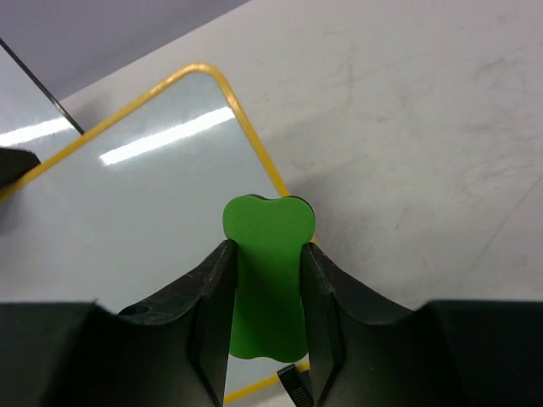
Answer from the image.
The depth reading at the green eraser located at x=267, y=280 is 13.9 centimeters.
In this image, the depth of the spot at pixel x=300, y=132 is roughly 34.4 centimeters.
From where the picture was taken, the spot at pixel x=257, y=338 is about 14.2 centimeters away.
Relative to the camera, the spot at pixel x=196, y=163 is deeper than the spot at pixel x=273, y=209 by 7.2 centimeters.
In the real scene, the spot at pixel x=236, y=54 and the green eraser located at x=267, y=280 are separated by 39.4 centimeters, point to point.
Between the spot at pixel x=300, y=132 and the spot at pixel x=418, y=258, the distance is 16.9 centimeters.
